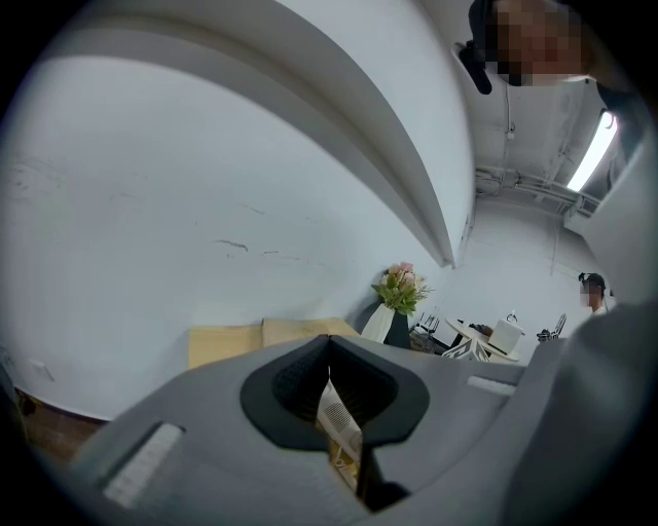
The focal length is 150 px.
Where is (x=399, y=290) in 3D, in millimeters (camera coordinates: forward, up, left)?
(422, -86, -201)

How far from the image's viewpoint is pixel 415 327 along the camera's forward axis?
2.025 meters

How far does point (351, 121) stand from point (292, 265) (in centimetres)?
54.0

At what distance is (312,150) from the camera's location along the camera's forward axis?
1.312ft

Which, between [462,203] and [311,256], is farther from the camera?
[462,203]

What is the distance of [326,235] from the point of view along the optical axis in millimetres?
535

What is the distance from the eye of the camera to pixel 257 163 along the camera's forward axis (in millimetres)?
326

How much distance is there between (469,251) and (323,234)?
3453mm

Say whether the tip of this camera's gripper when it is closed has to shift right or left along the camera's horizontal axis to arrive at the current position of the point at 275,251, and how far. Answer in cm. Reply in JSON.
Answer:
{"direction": "left", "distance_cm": 16.7}

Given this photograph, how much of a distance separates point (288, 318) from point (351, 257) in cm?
35.4

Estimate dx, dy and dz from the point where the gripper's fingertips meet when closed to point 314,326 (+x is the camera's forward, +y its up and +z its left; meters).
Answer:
(0.423, -0.184, 0.065)

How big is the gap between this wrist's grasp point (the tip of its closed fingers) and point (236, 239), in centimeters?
36.2

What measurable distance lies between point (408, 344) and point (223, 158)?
4.474 feet

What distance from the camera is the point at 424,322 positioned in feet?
7.325

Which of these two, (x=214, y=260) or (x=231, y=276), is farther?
(x=231, y=276)

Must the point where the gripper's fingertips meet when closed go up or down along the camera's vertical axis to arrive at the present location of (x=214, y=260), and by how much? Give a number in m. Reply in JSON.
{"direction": "up", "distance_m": 0.054}

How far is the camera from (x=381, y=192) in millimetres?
659

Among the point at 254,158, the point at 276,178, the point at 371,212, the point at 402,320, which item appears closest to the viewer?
the point at 254,158

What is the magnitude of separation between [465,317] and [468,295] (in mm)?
443

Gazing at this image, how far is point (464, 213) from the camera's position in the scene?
1.645m

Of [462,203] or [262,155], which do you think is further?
[462,203]

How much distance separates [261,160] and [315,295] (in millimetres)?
479

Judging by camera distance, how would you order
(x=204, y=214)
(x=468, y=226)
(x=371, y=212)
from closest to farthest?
(x=204, y=214)
(x=371, y=212)
(x=468, y=226)

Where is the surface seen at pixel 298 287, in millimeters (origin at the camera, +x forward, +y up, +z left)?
(528, -93, 108)

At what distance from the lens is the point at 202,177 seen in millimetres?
260

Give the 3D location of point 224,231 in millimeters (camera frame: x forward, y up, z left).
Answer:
(332, 70, 255)

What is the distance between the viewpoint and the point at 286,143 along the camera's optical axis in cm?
34.8
